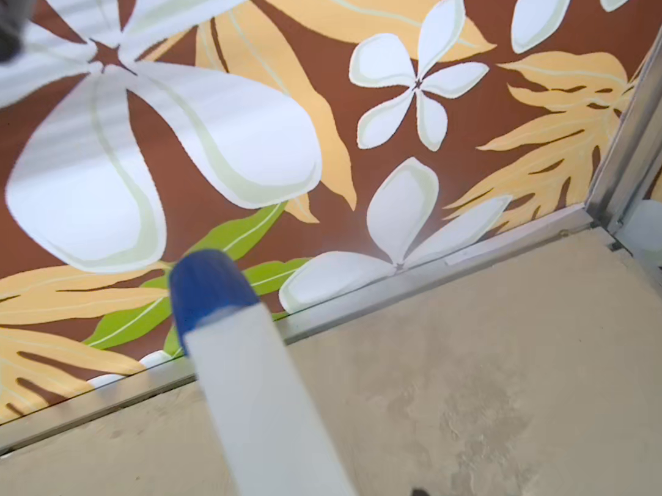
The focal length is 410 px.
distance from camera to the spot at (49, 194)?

About 0.243 meters

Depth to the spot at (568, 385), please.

About 0.291 meters

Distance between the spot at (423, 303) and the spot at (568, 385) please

About 0.121 meters

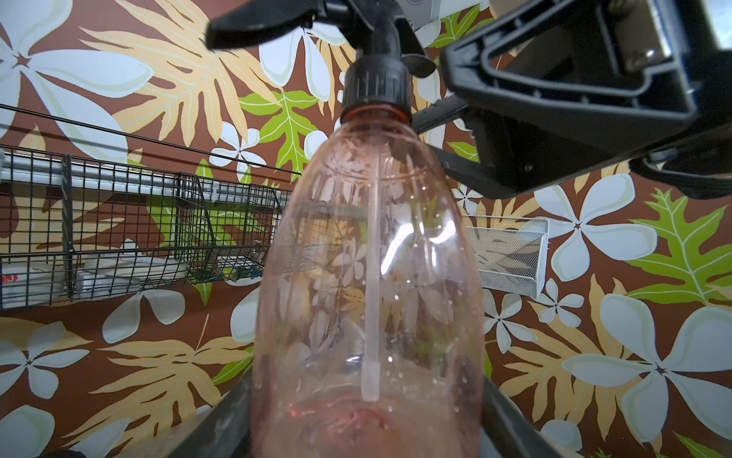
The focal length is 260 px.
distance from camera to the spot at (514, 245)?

About 0.621 meters

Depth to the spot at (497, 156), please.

About 0.145 meters

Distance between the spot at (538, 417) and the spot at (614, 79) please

About 0.765 meters

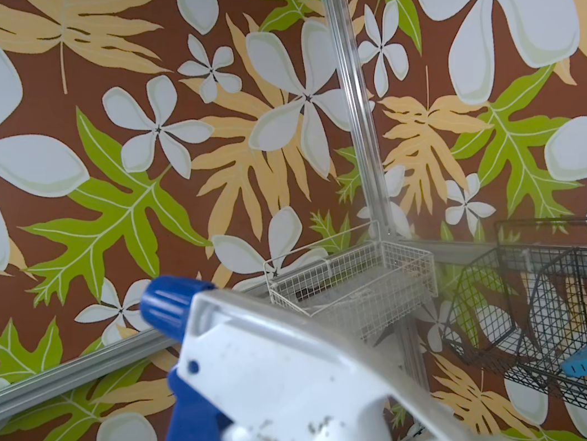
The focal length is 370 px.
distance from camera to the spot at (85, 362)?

About 0.547 meters

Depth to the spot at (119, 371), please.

About 0.589 meters

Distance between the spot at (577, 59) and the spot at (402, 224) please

About 0.400 meters

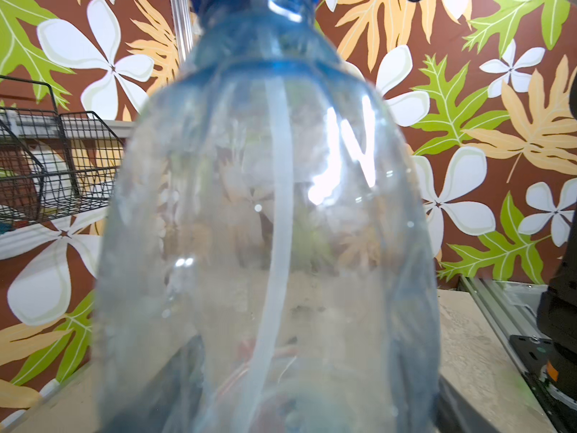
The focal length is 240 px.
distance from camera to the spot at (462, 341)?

About 0.433 meters

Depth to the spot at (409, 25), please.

About 0.502 meters

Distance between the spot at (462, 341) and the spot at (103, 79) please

About 0.827 meters

